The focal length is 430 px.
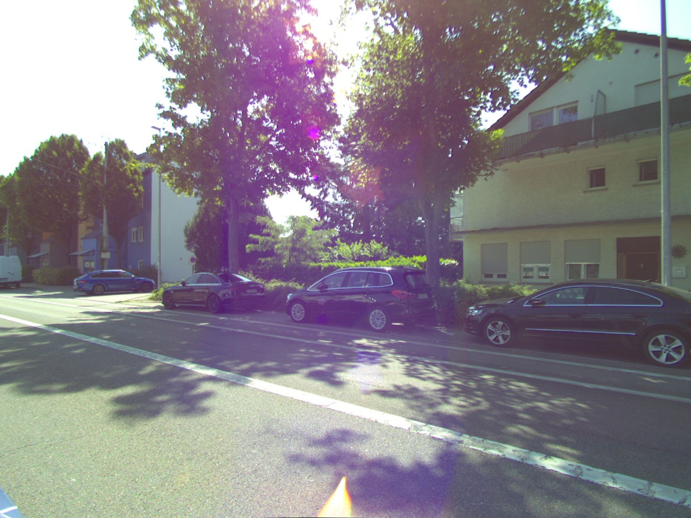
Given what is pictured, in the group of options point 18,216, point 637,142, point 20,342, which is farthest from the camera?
point 18,216

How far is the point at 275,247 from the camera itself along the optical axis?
2324 centimetres

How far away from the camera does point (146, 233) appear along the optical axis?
112ft

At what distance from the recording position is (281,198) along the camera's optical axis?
2131 centimetres

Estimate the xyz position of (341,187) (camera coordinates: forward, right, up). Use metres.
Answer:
(36.27, -0.36, 5.83)

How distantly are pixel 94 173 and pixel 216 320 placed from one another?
24618 millimetres

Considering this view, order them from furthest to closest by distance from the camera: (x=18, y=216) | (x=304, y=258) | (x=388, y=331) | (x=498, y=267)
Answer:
(x=18, y=216) → (x=304, y=258) → (x=498, y=267) → (x=388, y=331)

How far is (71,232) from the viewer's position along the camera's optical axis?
127ft

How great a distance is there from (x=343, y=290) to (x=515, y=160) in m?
10.7

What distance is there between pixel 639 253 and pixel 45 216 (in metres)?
41.0

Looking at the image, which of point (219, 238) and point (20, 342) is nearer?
point (20, 342)

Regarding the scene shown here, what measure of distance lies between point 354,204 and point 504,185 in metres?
16.4

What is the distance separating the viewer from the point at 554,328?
8.49 m

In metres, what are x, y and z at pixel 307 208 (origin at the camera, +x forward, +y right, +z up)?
(36.70, -3.28, 4.22)

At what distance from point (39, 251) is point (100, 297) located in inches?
1306

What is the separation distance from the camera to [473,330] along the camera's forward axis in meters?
9.57

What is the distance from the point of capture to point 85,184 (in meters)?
31.3

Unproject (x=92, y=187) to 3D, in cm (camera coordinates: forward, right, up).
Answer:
(3096, -1894, 517)

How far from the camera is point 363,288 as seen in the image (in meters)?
11.2

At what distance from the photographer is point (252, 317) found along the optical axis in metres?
14.2

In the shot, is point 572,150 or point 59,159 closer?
point 572,150

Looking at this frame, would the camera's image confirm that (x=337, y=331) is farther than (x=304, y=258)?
No

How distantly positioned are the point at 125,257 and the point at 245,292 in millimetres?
26486
